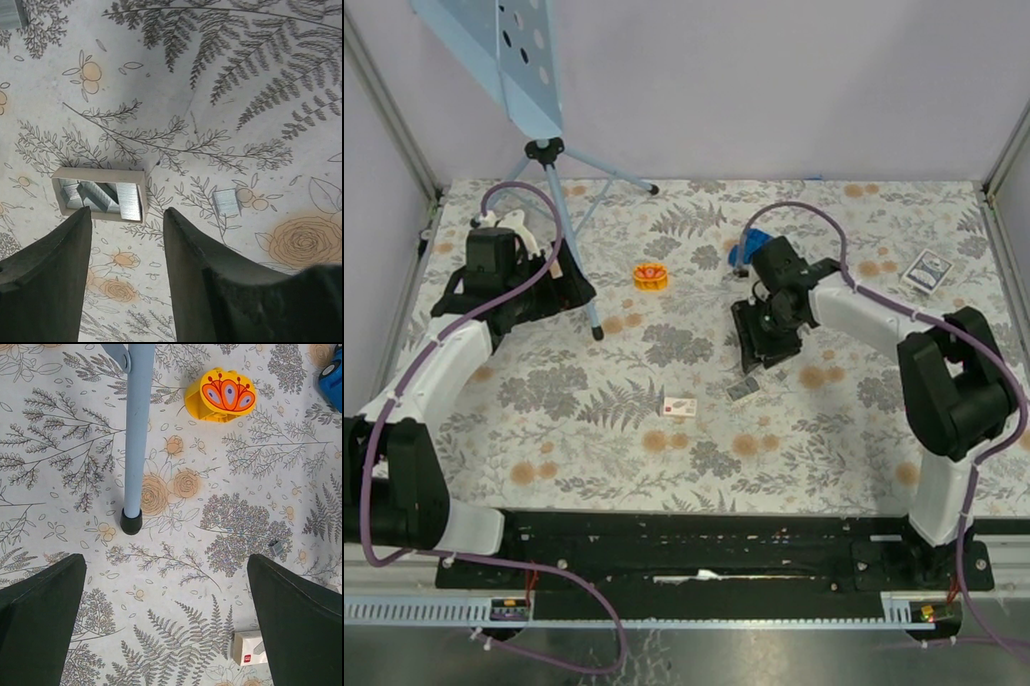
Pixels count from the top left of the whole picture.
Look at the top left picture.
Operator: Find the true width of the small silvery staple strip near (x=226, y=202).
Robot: Around 13 mm.
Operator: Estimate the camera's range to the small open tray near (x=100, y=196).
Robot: Around 186 mm.
